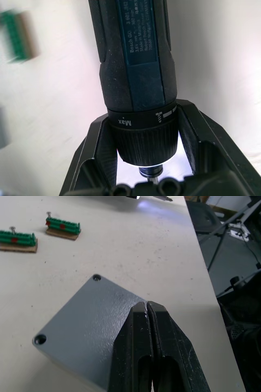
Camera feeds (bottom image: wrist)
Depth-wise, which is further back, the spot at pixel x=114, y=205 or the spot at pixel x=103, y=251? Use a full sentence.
Between the spot at pixel x=114, y=205 and the spot at pixel x=103, y=251, the more distant from the lens is the spot at pixel x=114, y=205.
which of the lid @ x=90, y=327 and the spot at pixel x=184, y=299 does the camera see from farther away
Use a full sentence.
Of the lid @ x=90, y=327 and the spot at pixel x=184, y=299, the one farther from the camera is the spot at pixel x=184, y=299.
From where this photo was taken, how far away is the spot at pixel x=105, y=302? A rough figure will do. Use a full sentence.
The spot at pixel x=105, y=302 lies at roughly 125 millimeters from the camera.
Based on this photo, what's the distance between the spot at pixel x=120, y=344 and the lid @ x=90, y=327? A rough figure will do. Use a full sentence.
From the spot at pixel x=120, y=344 to the lid @ x=90, y=327 it is 53 millimeters.
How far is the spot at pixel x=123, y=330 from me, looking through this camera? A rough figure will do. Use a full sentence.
The z-distance from the camera to the spot at pixel x=123, y=330 is 72 millimeters.
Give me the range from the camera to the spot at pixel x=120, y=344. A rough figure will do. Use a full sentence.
Looking through the camera, the spot at pixel x=120, y=344 is about 64 millimeters away.
